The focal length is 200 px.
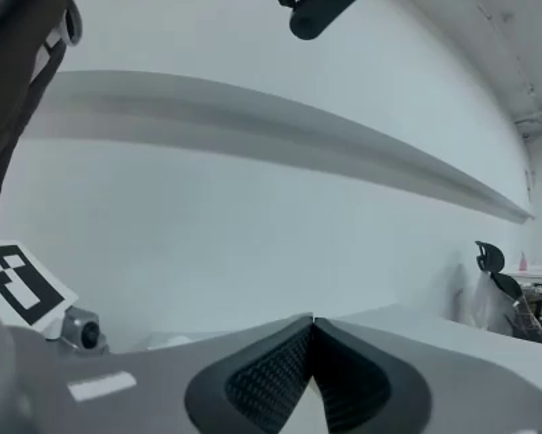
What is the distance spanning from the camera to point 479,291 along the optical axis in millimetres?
736

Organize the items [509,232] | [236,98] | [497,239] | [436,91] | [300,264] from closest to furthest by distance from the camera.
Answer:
[236,98], [300,264], [436,91], [497,239], [509,232]

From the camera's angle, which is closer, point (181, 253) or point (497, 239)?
point (181, 253)

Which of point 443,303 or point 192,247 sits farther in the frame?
point 443,303

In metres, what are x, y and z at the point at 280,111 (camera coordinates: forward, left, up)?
(0.648, -0.020, 0.354)

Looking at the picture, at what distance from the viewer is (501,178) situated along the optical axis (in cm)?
105.9

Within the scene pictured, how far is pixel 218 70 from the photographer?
20.79 inches

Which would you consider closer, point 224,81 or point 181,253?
point 224,81

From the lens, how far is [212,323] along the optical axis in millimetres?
620

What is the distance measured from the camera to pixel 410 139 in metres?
0.704

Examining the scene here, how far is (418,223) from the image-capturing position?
2.915 feet

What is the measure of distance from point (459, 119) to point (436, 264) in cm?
99.4

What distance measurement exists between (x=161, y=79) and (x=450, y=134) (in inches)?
54.05

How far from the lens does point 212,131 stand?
0.671 meters

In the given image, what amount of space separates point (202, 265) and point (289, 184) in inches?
15.69

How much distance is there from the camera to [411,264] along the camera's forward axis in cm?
85.3

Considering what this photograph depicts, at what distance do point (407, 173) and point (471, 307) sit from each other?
90.5cm

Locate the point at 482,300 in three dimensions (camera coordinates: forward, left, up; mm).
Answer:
(704, -1176, -498)

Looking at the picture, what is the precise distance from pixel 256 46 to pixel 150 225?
650 millimetres

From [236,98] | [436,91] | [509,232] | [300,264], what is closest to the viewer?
[236,98]

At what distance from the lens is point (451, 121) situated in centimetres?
85.3

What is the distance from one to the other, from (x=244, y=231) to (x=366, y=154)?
24.56 inches

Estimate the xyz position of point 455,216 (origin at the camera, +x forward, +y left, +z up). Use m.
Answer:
(1.004, -1.230, 0.010)
